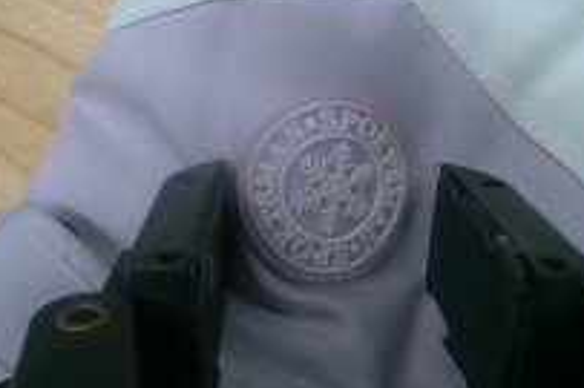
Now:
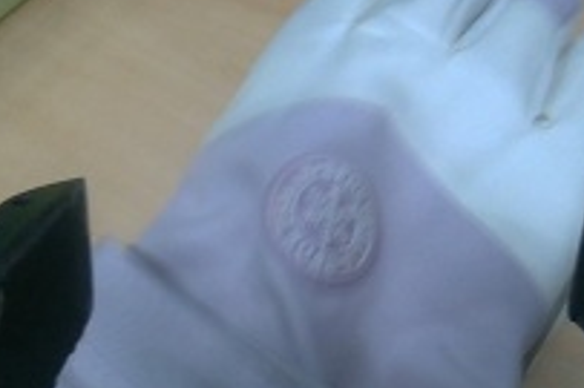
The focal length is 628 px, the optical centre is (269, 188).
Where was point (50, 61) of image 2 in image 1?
out of view
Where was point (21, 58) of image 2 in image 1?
out of view
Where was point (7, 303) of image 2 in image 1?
on the gripper
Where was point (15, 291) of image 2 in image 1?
on the gripper
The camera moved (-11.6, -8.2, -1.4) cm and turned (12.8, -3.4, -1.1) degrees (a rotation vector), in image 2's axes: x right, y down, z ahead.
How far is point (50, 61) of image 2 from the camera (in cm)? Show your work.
Match in image 1: out of view, so can't triangulate
Depth: about 29.1 cm
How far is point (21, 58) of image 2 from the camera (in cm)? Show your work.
Match in image 1: out of view, so can't triangulate
Depth: about 29.4 cm
